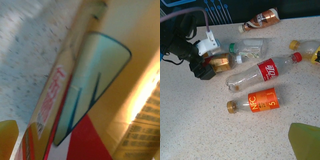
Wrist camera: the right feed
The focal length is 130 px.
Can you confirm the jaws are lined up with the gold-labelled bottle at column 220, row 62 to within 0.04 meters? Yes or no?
no
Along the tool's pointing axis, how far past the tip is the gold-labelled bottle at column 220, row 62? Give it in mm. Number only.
389
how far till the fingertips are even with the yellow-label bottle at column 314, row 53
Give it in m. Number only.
0.287
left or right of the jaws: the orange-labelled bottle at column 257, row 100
right
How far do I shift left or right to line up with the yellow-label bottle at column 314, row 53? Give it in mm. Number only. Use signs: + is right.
254
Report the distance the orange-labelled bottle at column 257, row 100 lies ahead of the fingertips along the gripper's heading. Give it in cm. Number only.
22.8
